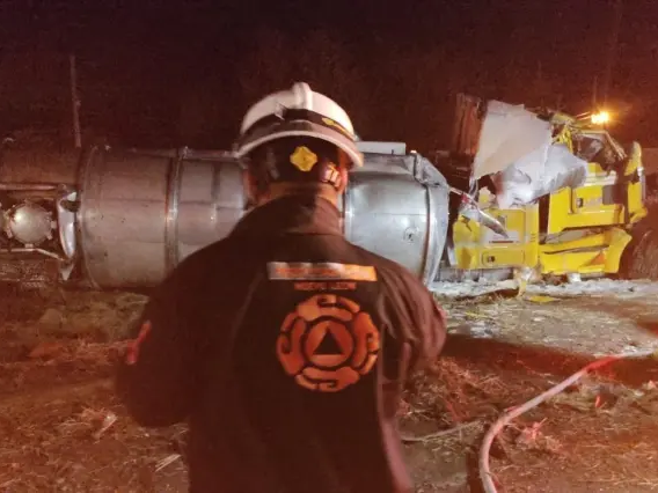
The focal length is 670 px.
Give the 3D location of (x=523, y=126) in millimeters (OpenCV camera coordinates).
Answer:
(2309, -1427, 7918)

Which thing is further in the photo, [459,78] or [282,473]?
[459,78]

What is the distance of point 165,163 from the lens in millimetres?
6832

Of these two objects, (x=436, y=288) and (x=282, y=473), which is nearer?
(x=282, y=473)

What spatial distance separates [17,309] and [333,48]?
12.5 m

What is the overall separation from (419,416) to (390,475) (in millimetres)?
3411

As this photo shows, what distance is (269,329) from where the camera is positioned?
1398mm

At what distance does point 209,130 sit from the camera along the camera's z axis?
54.1ft

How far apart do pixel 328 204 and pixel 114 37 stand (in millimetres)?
17740

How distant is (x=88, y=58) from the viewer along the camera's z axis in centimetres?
1694

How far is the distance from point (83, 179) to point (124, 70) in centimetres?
1148

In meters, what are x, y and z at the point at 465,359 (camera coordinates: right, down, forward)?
(1.23, 1.02, 6.02)

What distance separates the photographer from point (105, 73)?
1692 centimetres

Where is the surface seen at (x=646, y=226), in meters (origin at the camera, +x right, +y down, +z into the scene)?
(4.52, -0.29, 9.47)

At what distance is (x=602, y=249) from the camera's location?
8891mm

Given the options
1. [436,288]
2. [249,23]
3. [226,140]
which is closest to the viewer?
[436,288]

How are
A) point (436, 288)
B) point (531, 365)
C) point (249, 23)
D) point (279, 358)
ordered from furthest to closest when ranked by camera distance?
point (249, 23) > point (436, 288) > point (531, 365) > point (279, 358)

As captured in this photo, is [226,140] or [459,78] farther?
[459,78]

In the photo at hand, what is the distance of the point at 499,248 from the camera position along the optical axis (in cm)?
820

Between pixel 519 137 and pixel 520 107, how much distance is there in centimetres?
40

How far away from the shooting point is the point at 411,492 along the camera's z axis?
5.44ft

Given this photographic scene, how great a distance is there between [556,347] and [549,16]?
16.1m

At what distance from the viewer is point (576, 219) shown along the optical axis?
869cm
